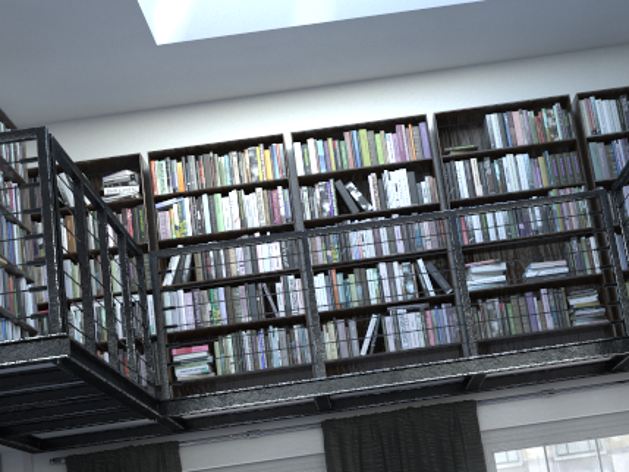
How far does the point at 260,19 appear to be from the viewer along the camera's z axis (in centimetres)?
745

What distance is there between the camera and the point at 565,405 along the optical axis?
788 cm

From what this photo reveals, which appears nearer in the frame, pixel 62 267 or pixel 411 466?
pixel 62 267

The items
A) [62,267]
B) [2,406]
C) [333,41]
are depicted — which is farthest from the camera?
[333,41]

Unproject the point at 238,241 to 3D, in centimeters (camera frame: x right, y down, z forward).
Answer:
(-42, 3, 726)

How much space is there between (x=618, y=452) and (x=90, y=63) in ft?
12.9

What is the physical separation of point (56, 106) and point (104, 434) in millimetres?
2063

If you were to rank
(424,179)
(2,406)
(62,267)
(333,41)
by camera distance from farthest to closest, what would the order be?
(424,179)
(333,41)
(2,406)
(62,267)

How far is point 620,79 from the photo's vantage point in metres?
8.36

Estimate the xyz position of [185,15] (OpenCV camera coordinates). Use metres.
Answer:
(-0.74, -1.27, 7.47)

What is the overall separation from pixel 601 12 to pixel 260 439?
3.31 metres

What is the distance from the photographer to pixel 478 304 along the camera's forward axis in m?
7.82

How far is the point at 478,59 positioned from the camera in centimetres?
832

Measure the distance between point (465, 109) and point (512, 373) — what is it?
1.65m

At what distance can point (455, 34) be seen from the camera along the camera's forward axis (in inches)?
309

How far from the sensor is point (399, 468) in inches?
305

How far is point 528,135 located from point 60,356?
13.2 ft

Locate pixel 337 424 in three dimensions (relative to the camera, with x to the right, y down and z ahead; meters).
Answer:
(0.14, 1.13, 7.82)

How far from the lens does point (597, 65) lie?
8385mm

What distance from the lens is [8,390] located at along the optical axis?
5529 millimetres

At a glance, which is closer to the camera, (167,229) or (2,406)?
(2,406)

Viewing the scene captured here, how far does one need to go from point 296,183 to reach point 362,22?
4.14 feet

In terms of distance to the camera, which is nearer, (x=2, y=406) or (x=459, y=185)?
(x=2, y=406)
